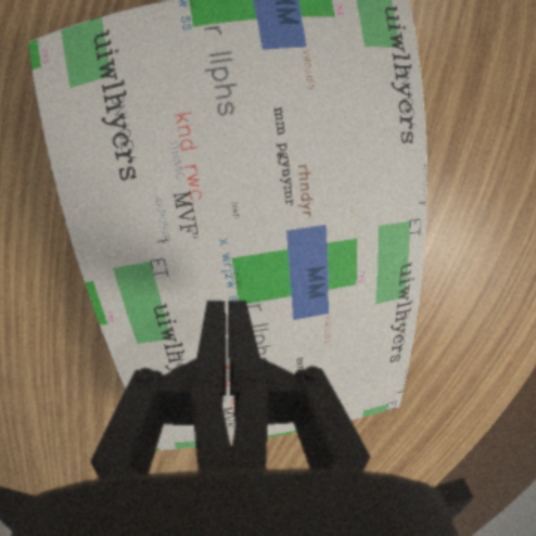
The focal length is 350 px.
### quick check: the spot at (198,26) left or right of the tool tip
left

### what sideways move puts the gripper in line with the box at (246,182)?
0.008 metres right

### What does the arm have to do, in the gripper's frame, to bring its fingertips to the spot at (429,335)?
0.151 metres right / 0.068 metres down / 0.069 metres forward

